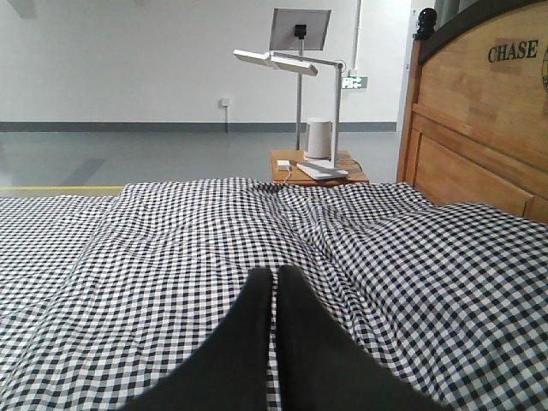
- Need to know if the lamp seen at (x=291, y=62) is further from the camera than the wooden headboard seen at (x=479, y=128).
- yes
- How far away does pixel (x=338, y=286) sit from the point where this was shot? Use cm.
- 91.3 cm
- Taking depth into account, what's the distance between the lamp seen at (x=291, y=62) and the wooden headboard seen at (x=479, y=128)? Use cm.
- 68.7 cm
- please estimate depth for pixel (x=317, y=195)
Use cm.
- 143.2 cm
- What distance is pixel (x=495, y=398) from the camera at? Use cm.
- 55.7 cm
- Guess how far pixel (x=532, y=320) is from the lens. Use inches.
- 24.1 in
